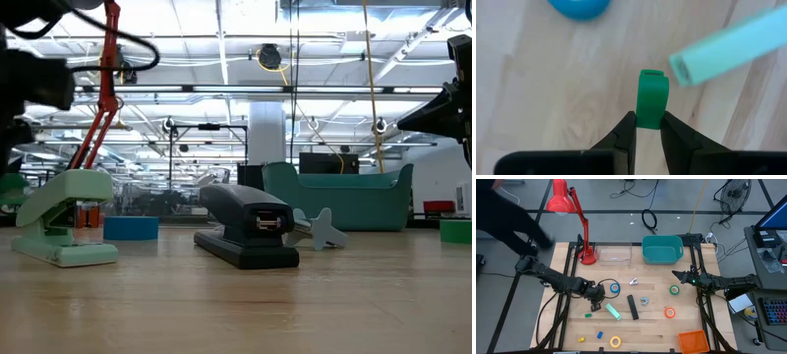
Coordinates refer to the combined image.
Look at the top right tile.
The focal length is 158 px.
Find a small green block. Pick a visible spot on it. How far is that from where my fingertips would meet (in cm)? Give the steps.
Where the fingertips would meet: at (647, 116), depth ~ 11.0 cm
Small green block: at (650, 98), depth ~ 9.2 cm
Ahead = object depth - fingertip depth = 9.2 - 11.0 = -1.8 cm
Right of the fingertips ~ 0.1 cm
Down from the fingertips ~ -1.3 cm
Total distance = sqrt(ahead**2 + right**2 + down**2) = sqrt((-1.8)**2 + 0.1**2 + (-1.3)**2) = 2.2 cm
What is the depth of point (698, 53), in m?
0.127
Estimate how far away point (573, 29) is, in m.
0.152
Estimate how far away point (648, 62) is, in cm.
16.2
